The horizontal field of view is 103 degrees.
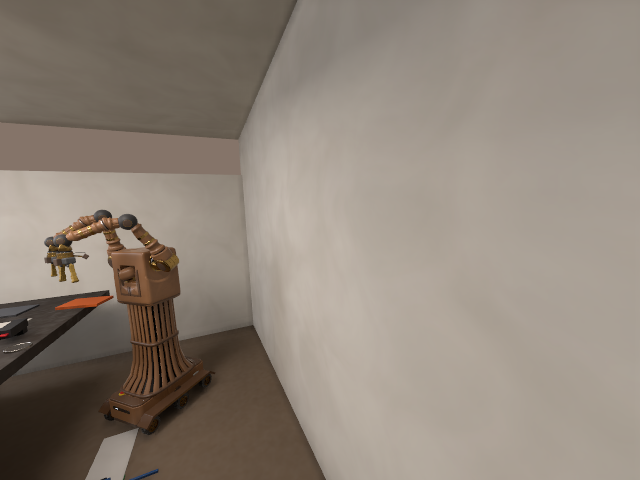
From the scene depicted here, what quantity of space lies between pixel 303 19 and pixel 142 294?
1737 mm

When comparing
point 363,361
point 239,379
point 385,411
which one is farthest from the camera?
point 239,379

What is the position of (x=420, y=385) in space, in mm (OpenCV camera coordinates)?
(242, 351, 617)

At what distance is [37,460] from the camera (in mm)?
1444

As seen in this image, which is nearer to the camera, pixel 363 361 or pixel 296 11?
pixel 363 361

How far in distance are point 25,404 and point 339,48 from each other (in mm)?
3107

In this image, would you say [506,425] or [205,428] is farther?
[205,428]

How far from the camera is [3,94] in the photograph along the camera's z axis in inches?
68.84

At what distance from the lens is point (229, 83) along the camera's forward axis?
174.3cm

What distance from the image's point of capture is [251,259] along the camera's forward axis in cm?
284.5

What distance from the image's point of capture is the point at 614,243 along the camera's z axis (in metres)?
0.30

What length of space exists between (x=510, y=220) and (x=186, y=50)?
1731 mm

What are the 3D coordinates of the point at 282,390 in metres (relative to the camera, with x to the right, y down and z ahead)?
(-0.282, 1.134, 1.928)

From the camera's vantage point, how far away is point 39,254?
2.29m

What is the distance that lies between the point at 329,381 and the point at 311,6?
1523 millimetres

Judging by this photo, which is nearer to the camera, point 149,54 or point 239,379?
point 149,54

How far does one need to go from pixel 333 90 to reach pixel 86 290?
2938 mm

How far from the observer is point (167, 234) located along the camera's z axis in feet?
8.82

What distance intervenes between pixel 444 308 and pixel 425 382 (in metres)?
0.20

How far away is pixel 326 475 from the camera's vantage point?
125.4 cm

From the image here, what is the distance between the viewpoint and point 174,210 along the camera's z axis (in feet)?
8.86

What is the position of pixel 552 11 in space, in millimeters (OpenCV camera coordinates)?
(307, -302, 338)

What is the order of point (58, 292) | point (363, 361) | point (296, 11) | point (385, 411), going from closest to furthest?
point (385, 411) → point (363, 361) → point (296, 11) → point (58, 292)
